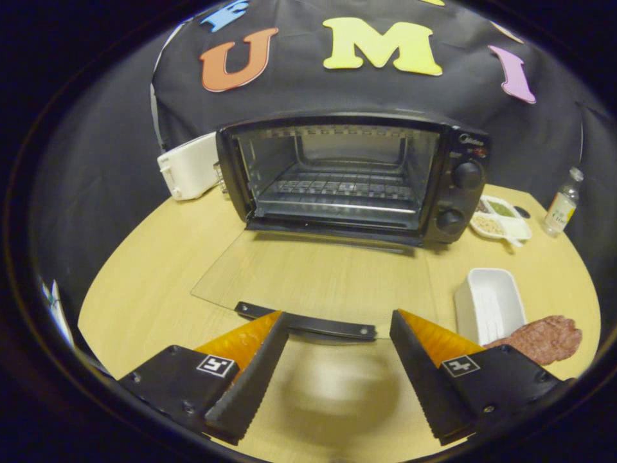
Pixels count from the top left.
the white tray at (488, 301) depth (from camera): 6.6 inches
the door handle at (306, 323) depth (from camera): 6.7 inches
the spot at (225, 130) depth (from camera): 9.1 inches
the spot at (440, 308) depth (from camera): 7.4 inches
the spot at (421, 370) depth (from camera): 2.6 inches
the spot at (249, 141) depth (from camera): 10.7 inches
